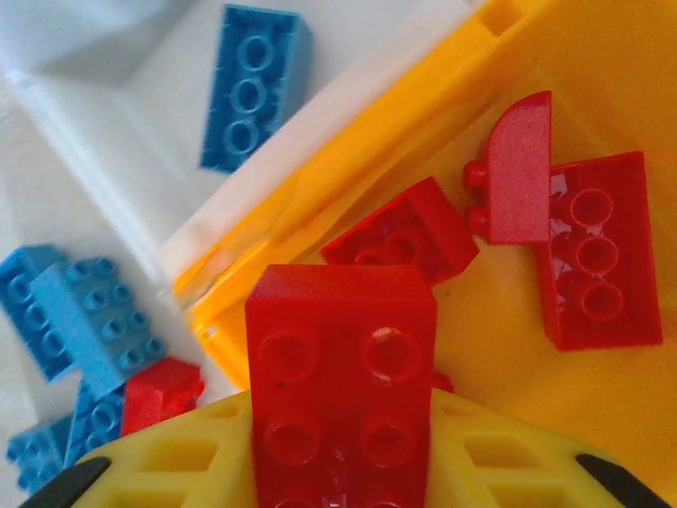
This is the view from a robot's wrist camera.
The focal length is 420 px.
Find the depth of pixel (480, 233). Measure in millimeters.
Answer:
That's 142 millimeters.
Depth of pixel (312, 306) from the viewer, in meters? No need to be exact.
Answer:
Its depth is about 0.07 meters.
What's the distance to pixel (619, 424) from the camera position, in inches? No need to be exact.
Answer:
Depth: 6 inches.
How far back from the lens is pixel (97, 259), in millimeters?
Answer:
Estimated at 207 millimeters.
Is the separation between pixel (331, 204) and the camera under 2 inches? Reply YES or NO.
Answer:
NO
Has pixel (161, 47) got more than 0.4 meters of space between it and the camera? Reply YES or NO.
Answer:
NO
